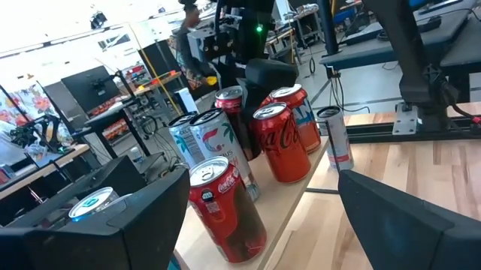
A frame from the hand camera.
### Which direction, left or right, aligns the end effector with the red Coca-Cola can at column 276, row 130?
right

### Depth of the red canned beverage at column 221, row 202 from the viewer in millimetres? Number only.
255

### Gripper-to-red canned beverage at column 221, row 202 alignment offset, please. I need it in millimetres. Number only. Use signs: + is left and up.
(33, -96)

### How far forward is the red Coca-Cola can at column 276, row 130, measured from the fingertips along where the gripper points in millimetres? Number only.
241

